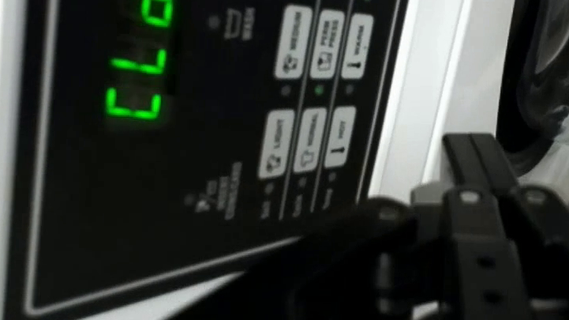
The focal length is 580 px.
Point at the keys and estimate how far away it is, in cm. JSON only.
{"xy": [325, 43], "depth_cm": 19.6}
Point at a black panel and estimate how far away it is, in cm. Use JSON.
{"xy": [96, 231], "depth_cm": 15.4}
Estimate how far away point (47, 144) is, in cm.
13.8
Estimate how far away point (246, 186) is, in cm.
18.9
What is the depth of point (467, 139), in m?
0.162
